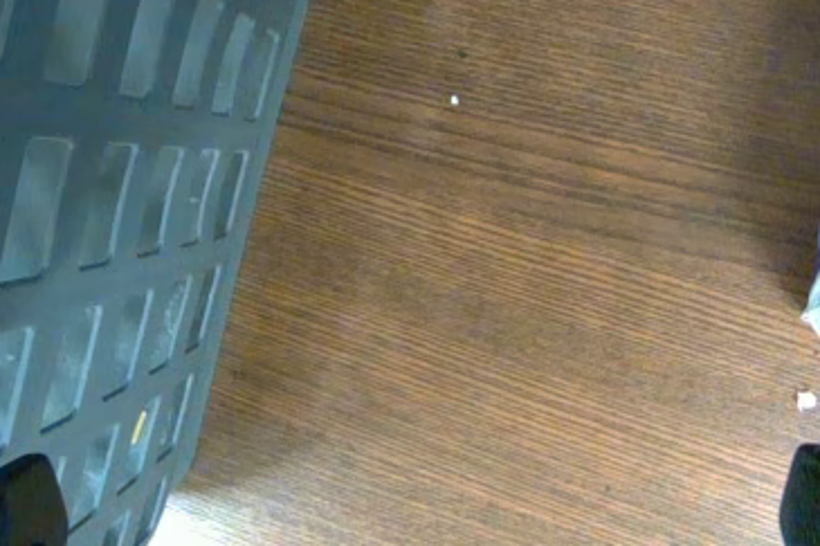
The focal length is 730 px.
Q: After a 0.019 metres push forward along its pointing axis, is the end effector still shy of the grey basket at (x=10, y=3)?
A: yes
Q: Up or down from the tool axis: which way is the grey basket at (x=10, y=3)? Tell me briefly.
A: You'd move up.
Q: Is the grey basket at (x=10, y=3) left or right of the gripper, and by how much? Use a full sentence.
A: The left-right offset of the grey basket at (x=10, y=3) with respect to the end effector is 0.064 metres to the left.
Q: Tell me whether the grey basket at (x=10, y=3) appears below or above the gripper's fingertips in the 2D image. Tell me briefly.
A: In the 2D image, the grey basket at (x=10, y=3) is above the gripper's fingertips.
